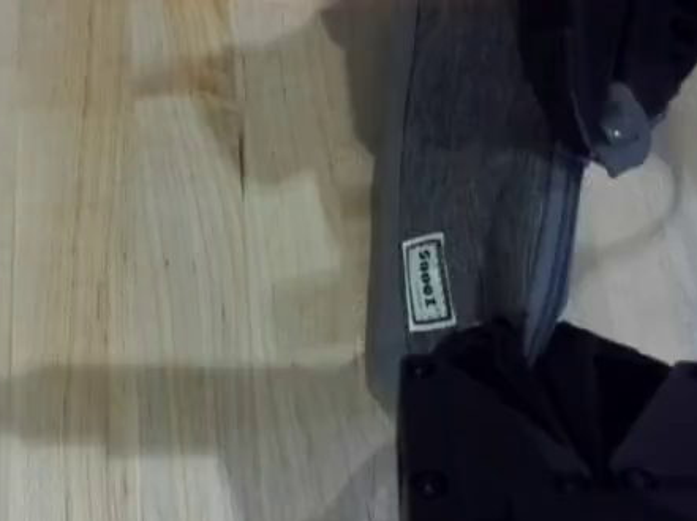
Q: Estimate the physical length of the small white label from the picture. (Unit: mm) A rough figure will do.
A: The physical length of the small white label comes to roughly 39 mm.
